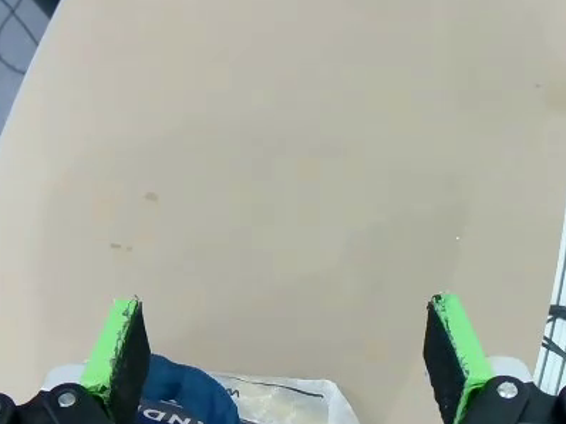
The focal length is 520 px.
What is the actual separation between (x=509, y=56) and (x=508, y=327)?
30.1 centimetres

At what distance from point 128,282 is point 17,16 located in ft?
4.89

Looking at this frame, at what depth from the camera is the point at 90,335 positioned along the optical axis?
456mm

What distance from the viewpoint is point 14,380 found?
1.455 ft

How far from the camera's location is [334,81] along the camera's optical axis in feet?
1.69

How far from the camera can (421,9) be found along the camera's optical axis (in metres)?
0.54

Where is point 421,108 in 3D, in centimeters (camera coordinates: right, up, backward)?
(14.3, 10.6, -51.3)

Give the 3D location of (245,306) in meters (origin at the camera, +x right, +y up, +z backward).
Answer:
(-0.035, -0.087, -0.467)

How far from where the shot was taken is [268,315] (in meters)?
0.47

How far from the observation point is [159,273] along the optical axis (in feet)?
1.54

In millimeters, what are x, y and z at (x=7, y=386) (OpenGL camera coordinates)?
(-271, -174, -441)

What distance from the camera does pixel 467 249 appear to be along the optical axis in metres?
0.48

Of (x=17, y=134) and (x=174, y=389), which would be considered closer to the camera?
(x=174, y=389)

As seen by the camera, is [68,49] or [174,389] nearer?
[174,389]

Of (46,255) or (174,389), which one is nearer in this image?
(174,389)

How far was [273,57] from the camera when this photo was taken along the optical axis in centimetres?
51.8

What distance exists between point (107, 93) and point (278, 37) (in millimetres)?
188

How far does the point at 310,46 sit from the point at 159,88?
0.16 m

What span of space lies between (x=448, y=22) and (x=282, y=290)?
34.9cm

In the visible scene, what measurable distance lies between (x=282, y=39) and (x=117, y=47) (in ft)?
0.58

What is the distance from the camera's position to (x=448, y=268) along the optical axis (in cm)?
48.0
